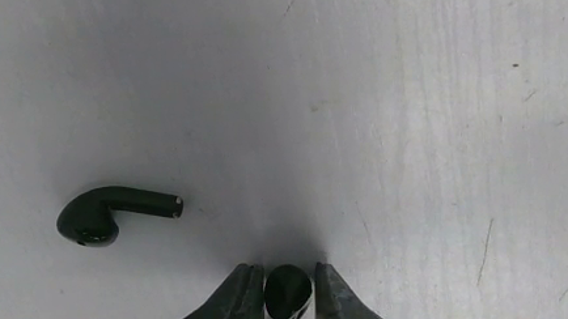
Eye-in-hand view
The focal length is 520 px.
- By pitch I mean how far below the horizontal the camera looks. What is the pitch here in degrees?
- 63°
